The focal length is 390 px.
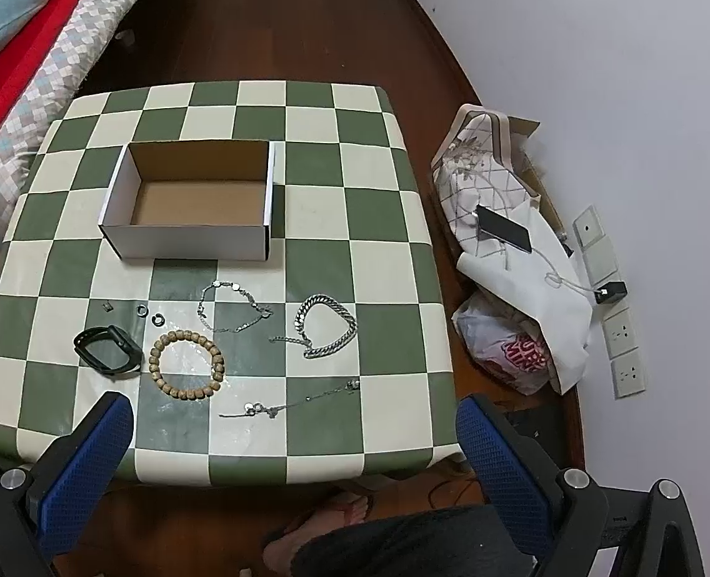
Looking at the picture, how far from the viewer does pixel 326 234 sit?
0.449 metres

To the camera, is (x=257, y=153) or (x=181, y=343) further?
(x=257, y=153)

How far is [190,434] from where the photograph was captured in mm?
328

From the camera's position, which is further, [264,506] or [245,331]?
[264,506]

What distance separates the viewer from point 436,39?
146.3 cm

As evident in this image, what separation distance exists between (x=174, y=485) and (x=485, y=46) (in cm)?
148.3

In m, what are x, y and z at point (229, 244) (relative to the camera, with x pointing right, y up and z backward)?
(-0.128, 0.046, -0.378)

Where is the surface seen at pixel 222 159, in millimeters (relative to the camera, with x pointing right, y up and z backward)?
(-152, 153, -417)

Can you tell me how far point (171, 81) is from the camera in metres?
1.111

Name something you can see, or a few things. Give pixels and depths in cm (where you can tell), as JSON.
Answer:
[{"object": "thick silver chain bracelet", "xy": [326, 326]}, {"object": "phone", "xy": [504, 229], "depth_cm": 82.6}, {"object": "black smart band", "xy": [109, 351]}, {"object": "fine chain", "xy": [292, 402]}, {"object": "green-and-cream checkered table", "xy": [360, 235], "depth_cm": 45.7}, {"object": "empty white cardboard box", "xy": [192, 242], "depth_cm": 36.8}]

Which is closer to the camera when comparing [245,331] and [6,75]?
[245,331]

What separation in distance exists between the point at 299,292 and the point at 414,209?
191mm

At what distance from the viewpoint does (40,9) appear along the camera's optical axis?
0.508m

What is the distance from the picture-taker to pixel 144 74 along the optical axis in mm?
1109

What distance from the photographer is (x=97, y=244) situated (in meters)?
0.382

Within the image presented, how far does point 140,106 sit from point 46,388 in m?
0.436

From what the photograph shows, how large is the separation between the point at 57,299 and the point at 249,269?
0.768 feet

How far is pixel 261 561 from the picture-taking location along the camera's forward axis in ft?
2.045
